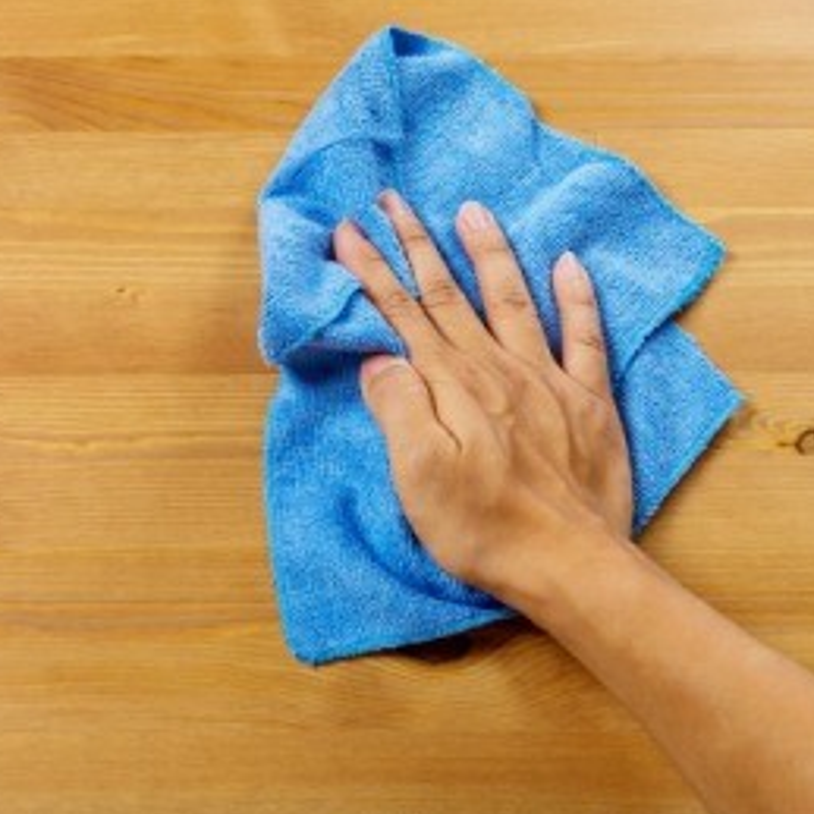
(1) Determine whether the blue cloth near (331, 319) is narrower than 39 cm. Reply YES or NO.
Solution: YES
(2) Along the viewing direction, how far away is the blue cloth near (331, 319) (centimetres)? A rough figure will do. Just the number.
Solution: 73
